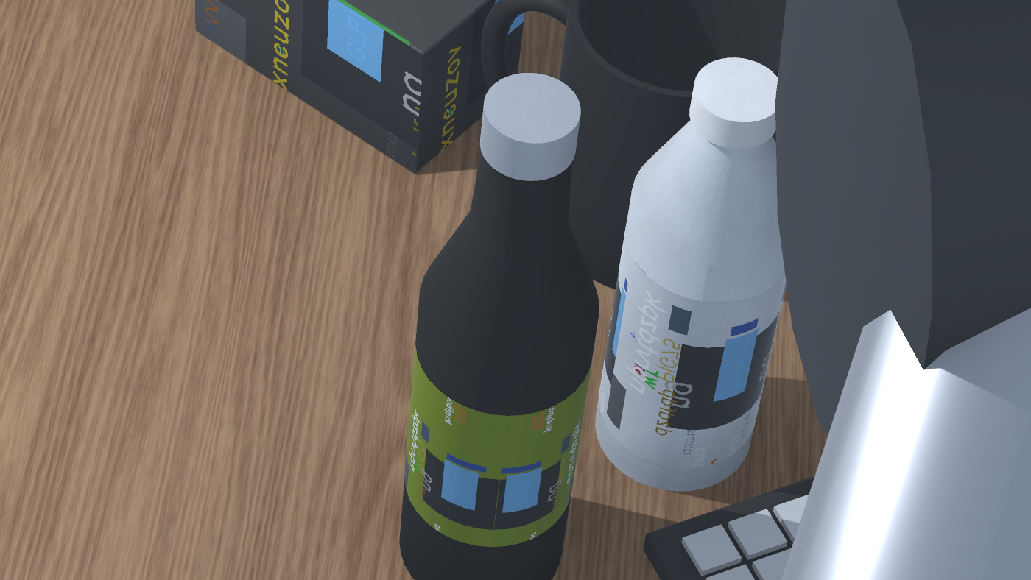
Q: In terms of distance to the camera, which is greater: pixel 391,472 or the bottle @ 502,355?
A: Pixel 391,472
Q: What's the distance from my viewpoint to pixel 403,517? [meters] A rough figure will do.
A: 1.06 meters
Q: what is distance of pixel 657,258 to the camera
[meters] A rough figure will do.
A: 1.01 meters
Q: From where this photo was taken, how far away is pixel 613,364? [meters] A rough figure will do.
A: 1.07 meters
